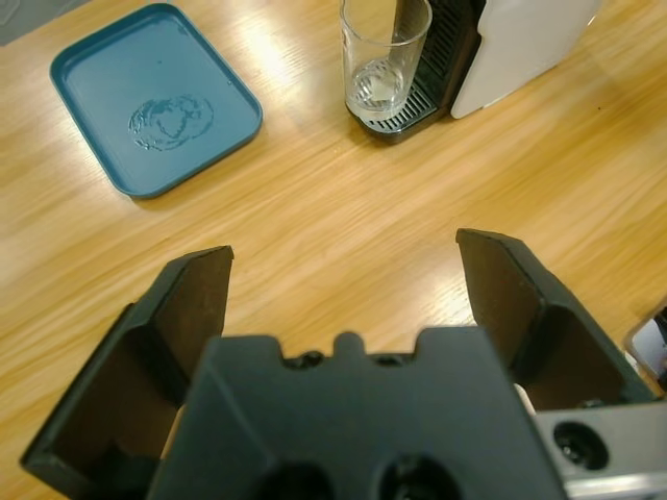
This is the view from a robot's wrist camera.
The point at (36, 252) — depth? Tell me briefly.
Looks like 29.8 centimeters.

The point at (292, 282) — depth? Tell me briefly.
Looks like 29.5 centimeters.

The point at (18, 258) — depth? Tell me briefly.
Looks like 29.6 centimeters.

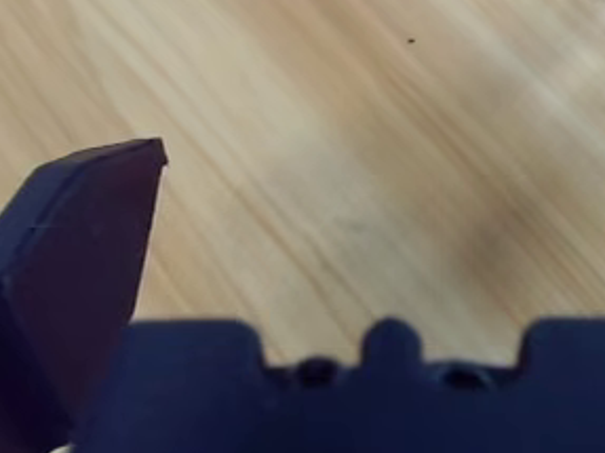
The point at (66, 74) — depth? Tell me briefly.
Looks like 30.1 centimeters.

The point at (186, 312) — depth? Tell me briefly.
Looks like 26.9 centimeters.

The point at (403, 152) — depth? Tell me briefly.
Looks like 27.0 centimeters.

